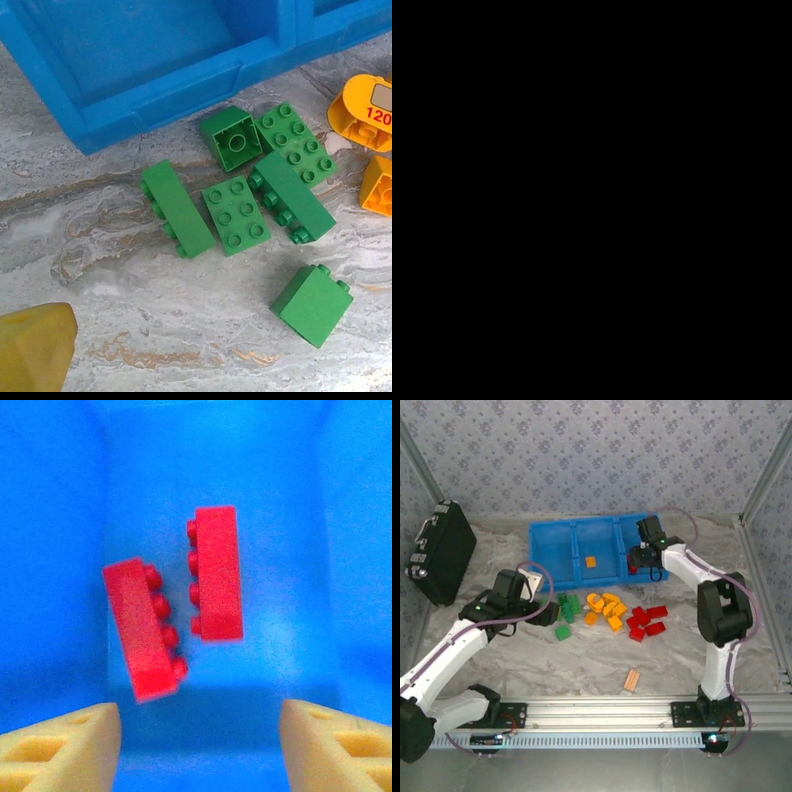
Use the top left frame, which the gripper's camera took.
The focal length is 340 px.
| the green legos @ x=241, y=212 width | 3.1 centimetres |
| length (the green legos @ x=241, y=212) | 4.7 centimetres |
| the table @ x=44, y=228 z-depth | 22.9 centimetres |
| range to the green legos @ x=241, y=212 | 22.4 centimetres |
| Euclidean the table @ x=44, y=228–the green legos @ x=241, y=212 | 13.6 centimetres |
